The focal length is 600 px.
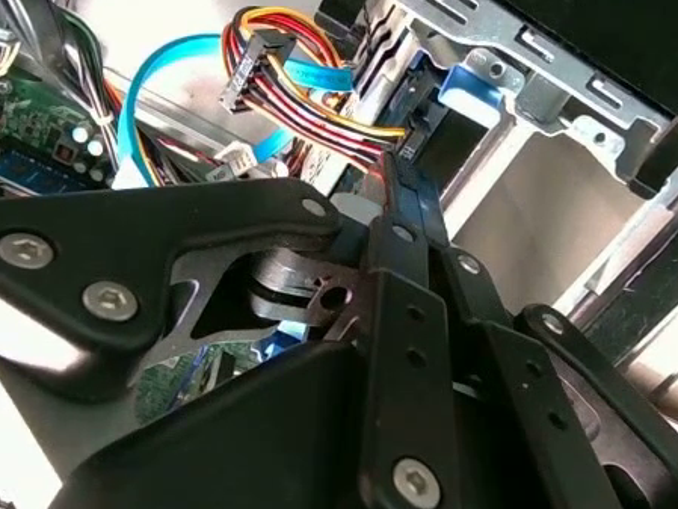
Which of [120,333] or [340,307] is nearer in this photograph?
[120,333]

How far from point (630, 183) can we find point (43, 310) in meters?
0.142

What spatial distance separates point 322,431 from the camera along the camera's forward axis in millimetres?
75

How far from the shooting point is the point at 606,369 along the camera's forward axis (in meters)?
0.112

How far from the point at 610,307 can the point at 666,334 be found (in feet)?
0.873

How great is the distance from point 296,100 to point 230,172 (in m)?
0.129

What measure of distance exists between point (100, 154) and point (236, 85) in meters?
0.181

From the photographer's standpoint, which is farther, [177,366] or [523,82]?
[177,366]

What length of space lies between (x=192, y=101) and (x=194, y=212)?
0.243 m

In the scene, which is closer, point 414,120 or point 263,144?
point 414,120

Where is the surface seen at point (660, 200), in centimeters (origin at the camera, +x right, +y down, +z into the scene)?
(8.8, -1.5, 16.0)

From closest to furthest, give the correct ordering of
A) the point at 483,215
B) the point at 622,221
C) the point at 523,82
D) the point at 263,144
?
the point at 523,82
the point at 622,221
the point at 263,144
the point at 483,215

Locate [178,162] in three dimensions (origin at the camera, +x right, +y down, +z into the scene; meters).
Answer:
(-0.073, -0.042, 0.273)

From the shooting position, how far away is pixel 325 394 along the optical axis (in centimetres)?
8.0

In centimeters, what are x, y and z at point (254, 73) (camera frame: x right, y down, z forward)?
(-2.3, -4.8, 15.8)

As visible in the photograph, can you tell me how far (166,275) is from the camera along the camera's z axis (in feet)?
0.269

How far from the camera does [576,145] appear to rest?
0.809ft

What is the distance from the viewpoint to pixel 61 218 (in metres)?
0.081

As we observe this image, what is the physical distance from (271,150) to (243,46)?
0.361 feet

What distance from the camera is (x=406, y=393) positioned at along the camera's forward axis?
0.076 metres

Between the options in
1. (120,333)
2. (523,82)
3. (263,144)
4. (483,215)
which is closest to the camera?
(120,333)

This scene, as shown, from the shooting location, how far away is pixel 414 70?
168 mm

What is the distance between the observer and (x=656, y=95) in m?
0.138
